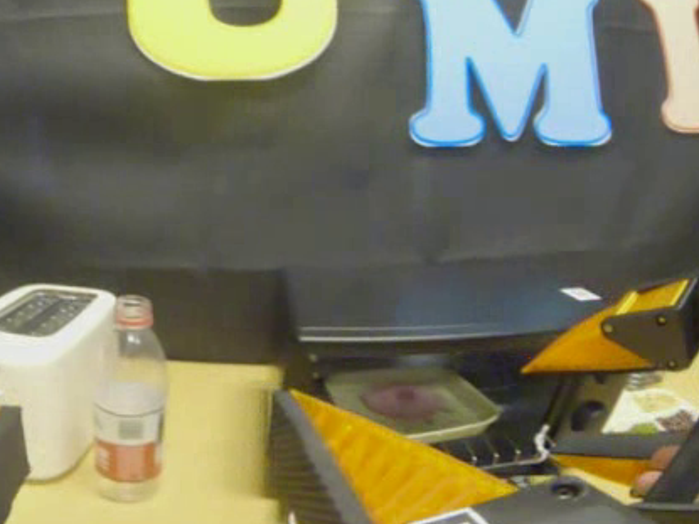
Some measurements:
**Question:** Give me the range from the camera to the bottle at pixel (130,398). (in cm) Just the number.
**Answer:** 41.2

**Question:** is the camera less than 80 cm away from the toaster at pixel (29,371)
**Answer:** Yes

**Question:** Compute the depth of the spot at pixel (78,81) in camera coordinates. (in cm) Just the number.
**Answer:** 63.9

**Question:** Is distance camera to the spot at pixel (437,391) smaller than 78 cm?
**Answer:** Yes

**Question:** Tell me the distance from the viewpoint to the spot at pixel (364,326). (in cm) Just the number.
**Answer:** 46.3

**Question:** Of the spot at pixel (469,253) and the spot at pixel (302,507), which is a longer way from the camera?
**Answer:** spot at pixel (469,253)

